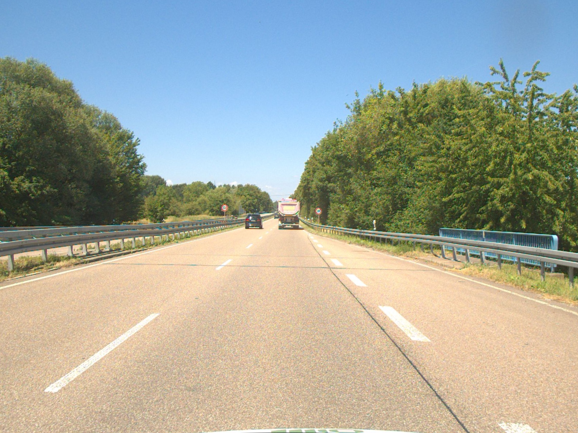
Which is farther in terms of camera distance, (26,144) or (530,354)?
(26,144)

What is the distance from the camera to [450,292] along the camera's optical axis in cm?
1291

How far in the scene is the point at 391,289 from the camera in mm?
12991

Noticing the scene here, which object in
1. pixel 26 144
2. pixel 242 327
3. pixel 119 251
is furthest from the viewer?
pixel 26 144

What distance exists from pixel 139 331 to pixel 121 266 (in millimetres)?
10135

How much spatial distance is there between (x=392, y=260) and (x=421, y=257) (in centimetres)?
153

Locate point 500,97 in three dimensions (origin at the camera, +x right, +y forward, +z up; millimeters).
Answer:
(9440, 25984, 5069)

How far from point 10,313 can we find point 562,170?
76.5 feet

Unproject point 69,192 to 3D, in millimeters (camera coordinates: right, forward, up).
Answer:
(-23719, 62824, 2490)

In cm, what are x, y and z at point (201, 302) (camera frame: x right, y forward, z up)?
(-158, 1054, -148)

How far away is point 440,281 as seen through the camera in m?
15.0

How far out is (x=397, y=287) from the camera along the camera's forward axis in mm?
13432

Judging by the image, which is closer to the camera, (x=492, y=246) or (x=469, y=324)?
(x=469, y=324)

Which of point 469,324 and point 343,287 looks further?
point 343,287

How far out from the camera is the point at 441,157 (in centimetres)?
2737

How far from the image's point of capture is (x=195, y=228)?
145ft

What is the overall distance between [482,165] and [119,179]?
55803 mm

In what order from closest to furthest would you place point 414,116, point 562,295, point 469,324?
point 469,324, point 562,295, point 414,116

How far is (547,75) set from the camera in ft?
87.3

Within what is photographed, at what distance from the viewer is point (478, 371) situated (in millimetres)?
6115

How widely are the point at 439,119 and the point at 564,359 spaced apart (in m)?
26.3

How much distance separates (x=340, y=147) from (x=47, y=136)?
1307 inches

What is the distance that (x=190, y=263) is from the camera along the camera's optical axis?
753 inches
